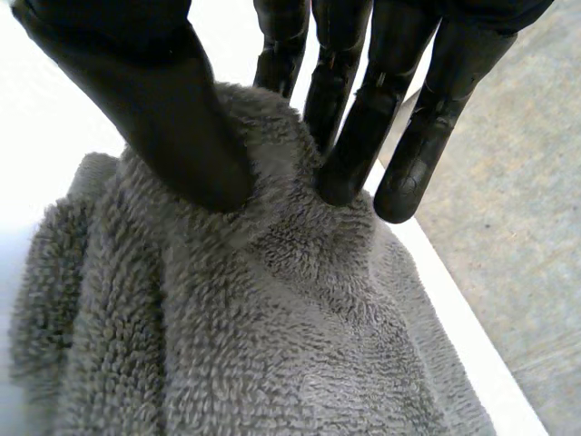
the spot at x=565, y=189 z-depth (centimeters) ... 55.4
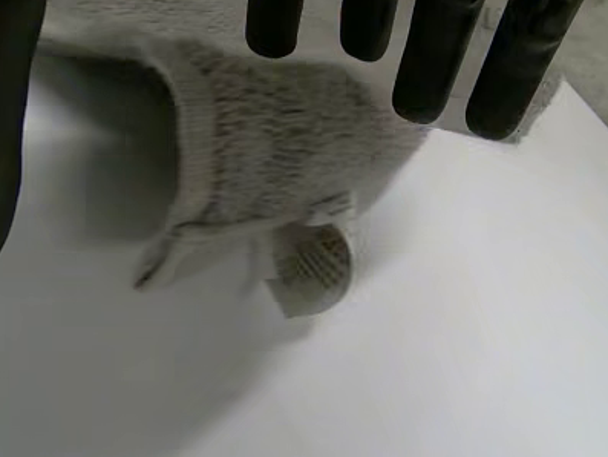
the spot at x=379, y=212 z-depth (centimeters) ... 34.3
